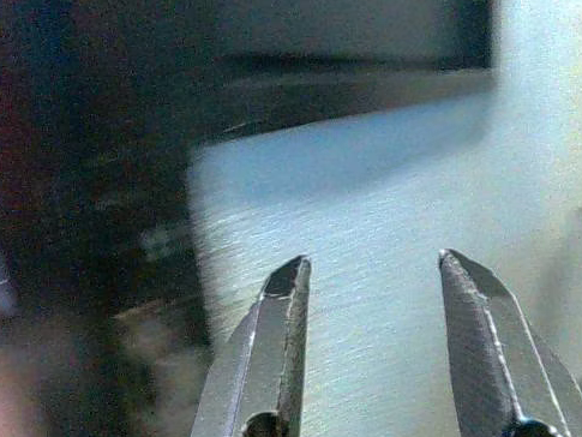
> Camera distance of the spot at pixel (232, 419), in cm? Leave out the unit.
6.8
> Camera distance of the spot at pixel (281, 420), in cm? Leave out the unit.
6.9
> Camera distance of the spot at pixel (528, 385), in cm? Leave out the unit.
6.7
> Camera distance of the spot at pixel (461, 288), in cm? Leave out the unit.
8.9
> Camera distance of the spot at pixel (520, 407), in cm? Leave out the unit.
6.4
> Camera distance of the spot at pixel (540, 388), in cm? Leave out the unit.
6.7
